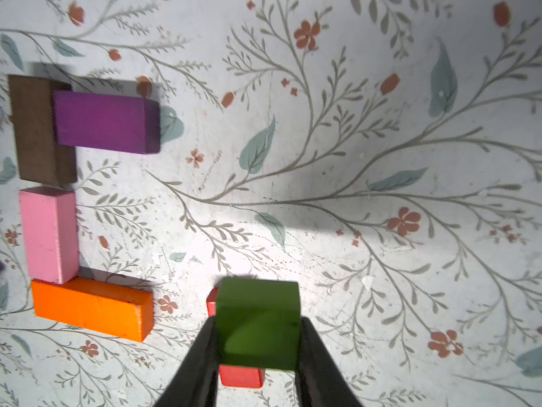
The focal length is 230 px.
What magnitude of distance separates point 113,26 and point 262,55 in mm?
90

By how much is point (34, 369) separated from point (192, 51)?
28.9 centimetres

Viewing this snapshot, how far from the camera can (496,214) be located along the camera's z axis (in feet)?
0.41

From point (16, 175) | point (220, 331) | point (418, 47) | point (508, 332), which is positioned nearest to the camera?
point (220, 331)

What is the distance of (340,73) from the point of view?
0.12 m

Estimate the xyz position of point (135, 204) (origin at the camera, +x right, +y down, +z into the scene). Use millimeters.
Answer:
(-92, 0, 150)

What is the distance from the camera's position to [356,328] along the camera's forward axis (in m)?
0.15

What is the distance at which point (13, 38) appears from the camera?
0.444ft

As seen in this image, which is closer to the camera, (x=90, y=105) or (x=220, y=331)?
(x=220, y=331)

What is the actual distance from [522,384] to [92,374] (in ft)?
1.00

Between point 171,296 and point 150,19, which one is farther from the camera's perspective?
point 171,296

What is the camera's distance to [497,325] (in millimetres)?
136

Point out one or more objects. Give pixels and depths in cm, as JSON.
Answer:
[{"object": "red block", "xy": [241, 375], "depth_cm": 15.0}, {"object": "small green cube", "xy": [259, 324], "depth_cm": 8.1}]

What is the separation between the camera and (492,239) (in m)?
0.13

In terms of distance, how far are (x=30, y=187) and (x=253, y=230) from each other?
0.17 metres

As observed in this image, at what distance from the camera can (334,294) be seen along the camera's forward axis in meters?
0.14

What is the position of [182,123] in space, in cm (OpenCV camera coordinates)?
(-5.4, -4.5, 13.4)

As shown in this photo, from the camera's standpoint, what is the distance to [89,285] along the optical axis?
16.3cm
